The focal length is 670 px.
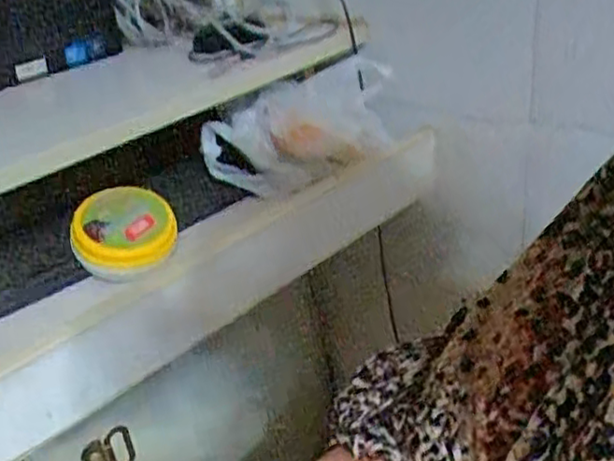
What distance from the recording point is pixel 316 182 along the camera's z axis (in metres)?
0.642

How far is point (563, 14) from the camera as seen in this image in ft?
2.220

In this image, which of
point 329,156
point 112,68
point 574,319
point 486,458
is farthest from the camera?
point 112,68

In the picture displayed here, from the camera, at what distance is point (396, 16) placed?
70.9 cm

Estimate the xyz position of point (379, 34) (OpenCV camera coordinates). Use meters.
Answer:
(0.077, -0.207, 0.707)

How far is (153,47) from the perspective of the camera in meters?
0.774

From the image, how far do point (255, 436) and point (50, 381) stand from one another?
53.7 centimetres

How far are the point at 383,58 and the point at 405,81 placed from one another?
0.033 metres

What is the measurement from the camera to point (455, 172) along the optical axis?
722 mm

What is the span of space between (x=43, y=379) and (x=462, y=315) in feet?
0.960

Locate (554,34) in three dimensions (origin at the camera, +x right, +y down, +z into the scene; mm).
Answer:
(252, -200, 682)

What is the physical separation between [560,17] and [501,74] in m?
0.078

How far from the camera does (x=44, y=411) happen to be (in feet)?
1.547

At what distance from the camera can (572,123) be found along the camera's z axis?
72.6 centimetres

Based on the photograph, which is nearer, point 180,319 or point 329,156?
point 180,319

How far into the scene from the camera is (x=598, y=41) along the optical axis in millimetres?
698

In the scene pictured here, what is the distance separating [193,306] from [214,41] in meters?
0.423

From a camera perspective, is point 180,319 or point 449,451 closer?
point 449,451

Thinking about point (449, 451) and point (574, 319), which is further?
point (449, 451)

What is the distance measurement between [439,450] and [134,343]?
268 mm

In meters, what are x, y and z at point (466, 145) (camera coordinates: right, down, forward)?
(0.171, -0.091, 0.717)

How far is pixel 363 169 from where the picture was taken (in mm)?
673

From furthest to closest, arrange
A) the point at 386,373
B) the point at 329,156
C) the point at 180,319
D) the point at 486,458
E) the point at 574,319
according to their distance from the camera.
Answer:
the point at 329,156 > the point at 180,319 > the point at 386,373 > the point at 486,458 > the point at 574,319
